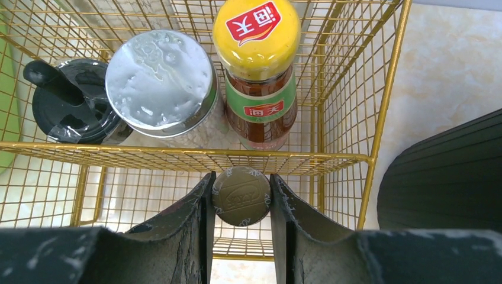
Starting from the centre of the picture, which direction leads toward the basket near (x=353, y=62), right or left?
Right.

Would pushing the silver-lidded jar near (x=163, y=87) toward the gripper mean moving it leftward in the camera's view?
No.

